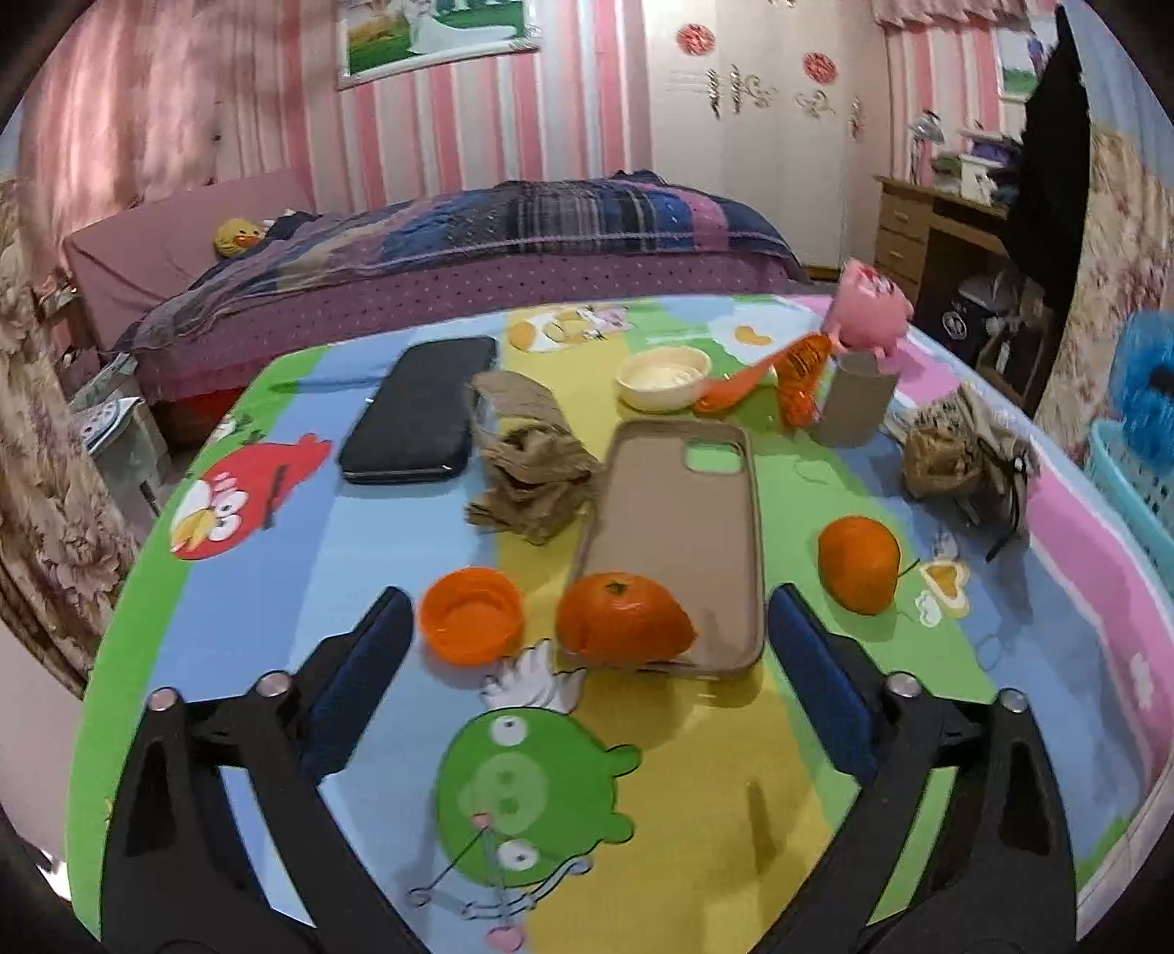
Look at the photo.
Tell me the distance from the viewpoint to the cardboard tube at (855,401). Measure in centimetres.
21.8 centimetres
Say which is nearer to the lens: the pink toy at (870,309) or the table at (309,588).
the table
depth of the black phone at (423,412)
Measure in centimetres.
26.6 centimetres
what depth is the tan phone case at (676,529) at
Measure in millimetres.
198 millimetres
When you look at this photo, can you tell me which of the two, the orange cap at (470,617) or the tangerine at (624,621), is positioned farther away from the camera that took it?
the orange cap
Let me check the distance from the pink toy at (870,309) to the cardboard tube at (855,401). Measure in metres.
0.156 metres
